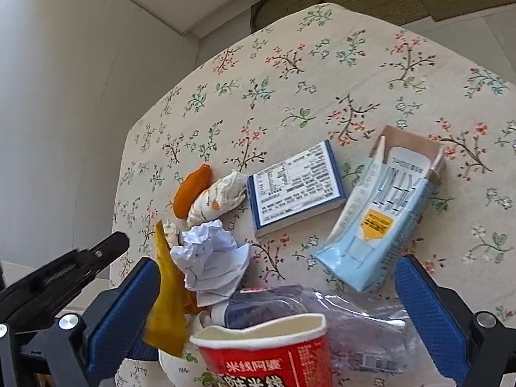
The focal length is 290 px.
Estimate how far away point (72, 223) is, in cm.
52.1
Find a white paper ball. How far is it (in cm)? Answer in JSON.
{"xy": [212, 259], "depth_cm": 25.4}
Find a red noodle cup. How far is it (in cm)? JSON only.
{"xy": [278, 372], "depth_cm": 16.1}
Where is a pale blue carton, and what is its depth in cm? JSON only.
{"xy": [382, 217], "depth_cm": 19.5}
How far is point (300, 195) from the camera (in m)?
0.250
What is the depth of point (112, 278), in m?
0.430
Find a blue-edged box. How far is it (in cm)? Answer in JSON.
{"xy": [297, 186], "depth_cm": 25.4}
